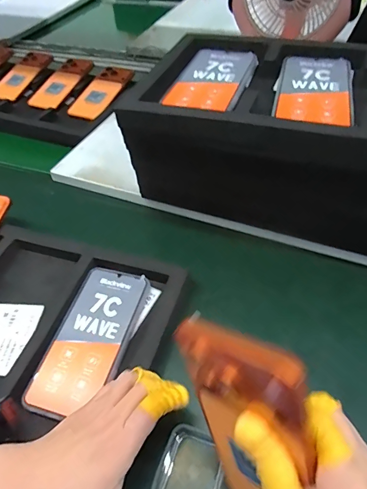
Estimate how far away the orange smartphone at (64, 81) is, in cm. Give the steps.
Opposite edges: (83, 59), (38, 108)
True size across the line of sight ≈ 14.3 cm
Size in the image = √((83 − 38)² + (108 − 59)²) = 67 px
Focal length ≈ 360 px
Depth = focal length × true size ÷ size in the image = 360 × 14.3 ÷ 67 = 76.8 cm
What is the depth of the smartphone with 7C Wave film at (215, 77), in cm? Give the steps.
Opposite edges: (160, 102), (257, 57)
True size across the line of sight ≈ 12.6 cm
Size in the image = √((257 − 160)² + (102 − 57)²) = 107 px
Depth = focal length × true size ÷ size in the image = 360 × 12.6 ÷ 107 = 42.4 cm
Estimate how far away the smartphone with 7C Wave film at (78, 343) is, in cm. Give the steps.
Opposite edges: (129, 274), (51, 417)
True size across the line of sight ≈ 17.4 cm
Size in the image = √((129 − 51)² + (417 − 274)²) = 163 px
Depth = focal length × true size ÷ size in the image = 360 × 17.4 ÷ 163 = 38.4 cm
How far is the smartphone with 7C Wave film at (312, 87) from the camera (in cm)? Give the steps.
Opposite edges: (273, 103), (353, 103)
True size across the line of sight ≈ 8.9 cm
Size in the image = 353 − 273 = 80 px
Depth = focal length × true size ÷ size in the image = 360 × 8.9 ÷ 80 = 40.0 cm
